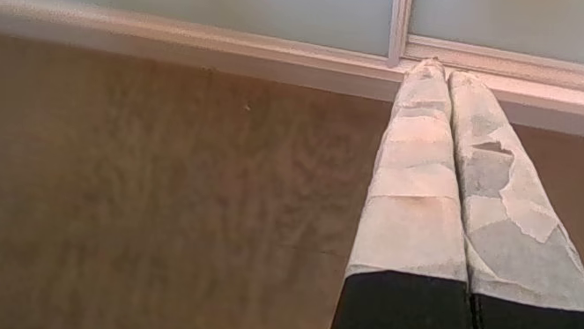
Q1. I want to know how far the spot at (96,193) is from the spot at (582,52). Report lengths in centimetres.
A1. 63.8 cm

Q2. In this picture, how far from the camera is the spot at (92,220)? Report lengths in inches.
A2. 31.0 in

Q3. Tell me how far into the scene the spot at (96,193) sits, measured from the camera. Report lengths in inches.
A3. 31.5 in

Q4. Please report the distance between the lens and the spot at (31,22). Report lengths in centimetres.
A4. 86.3 cm

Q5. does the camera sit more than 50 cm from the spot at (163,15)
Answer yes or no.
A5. yes

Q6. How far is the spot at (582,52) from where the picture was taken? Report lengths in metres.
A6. 0.606 m

